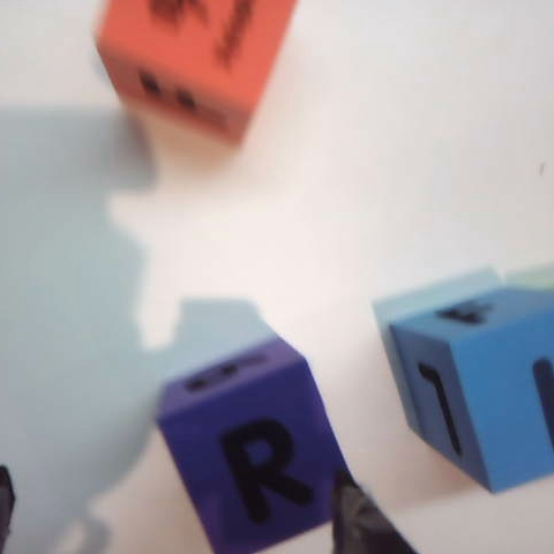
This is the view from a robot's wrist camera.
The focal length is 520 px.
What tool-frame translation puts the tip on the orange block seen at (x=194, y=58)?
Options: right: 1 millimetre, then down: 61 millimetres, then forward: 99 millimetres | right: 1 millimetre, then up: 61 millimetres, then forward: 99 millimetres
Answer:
right: 1 millimetre, then up: 61 millimetres, then forward: 99 millimetres
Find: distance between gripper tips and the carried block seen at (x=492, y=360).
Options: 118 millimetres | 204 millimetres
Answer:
118 millimetres
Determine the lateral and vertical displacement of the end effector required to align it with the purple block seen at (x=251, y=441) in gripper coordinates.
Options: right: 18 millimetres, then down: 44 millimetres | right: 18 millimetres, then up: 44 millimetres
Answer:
right: 18 millimetres, then down: 44 millimetres
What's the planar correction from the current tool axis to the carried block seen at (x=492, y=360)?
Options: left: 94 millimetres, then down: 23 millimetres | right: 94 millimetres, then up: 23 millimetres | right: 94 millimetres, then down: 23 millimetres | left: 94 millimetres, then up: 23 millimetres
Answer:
right: 94 millimetres, then down: 23 millimetres
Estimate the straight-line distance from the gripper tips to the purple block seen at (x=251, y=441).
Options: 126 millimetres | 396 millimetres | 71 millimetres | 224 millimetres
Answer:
71 millimetres
